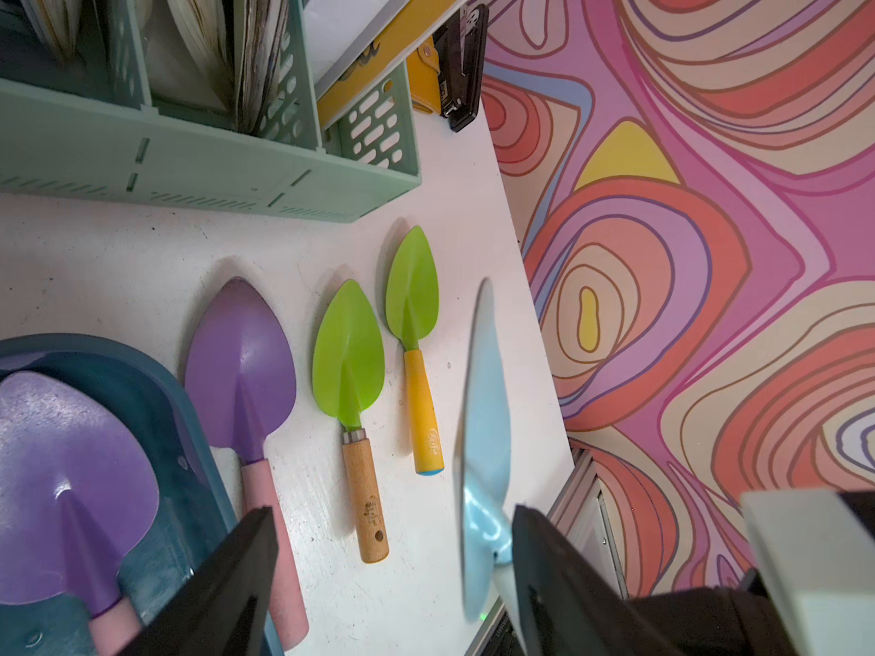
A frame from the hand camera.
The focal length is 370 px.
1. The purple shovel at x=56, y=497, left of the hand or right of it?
left
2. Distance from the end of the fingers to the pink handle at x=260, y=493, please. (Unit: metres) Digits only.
0.171
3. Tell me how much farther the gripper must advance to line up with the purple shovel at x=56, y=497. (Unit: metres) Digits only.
0.061
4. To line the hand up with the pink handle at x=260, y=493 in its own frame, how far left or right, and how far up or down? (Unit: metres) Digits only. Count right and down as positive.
[-0.084, 0.109]
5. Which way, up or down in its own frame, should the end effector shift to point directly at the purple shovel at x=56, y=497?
down
